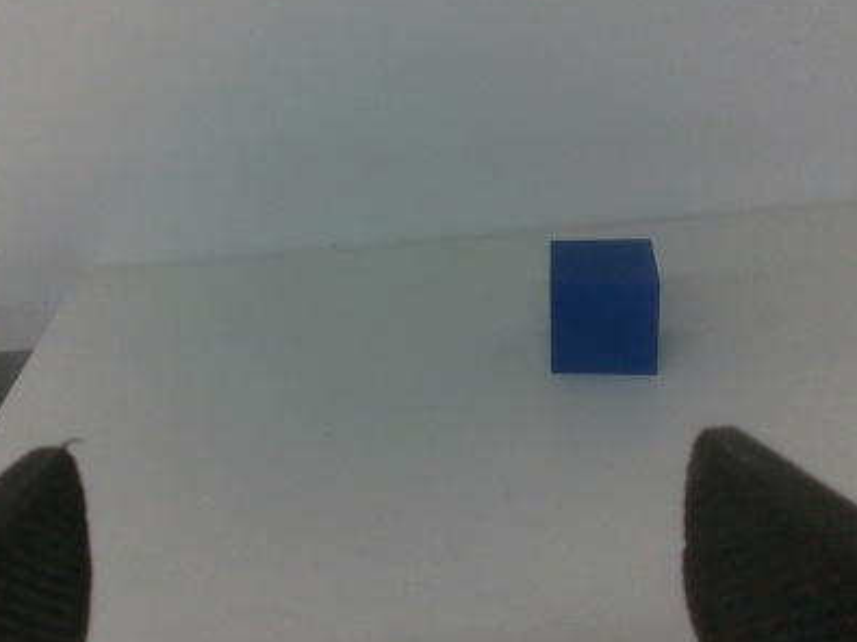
<question>How wide does the hand have to open to take the blue cube seen at x=608, y=304? Use a full sentence.</question>
<answer>For the blue cube seen at x=608, y=304, the width is 5.0 centimetres.</answer>
<question>i need the depth for the blue cube seen at x=608, y=304
Use a full sentence.</question>
<answer>The image puts the blue cube seen at x=608, y=304 at a depth of 46.9 centimetres.</answer>
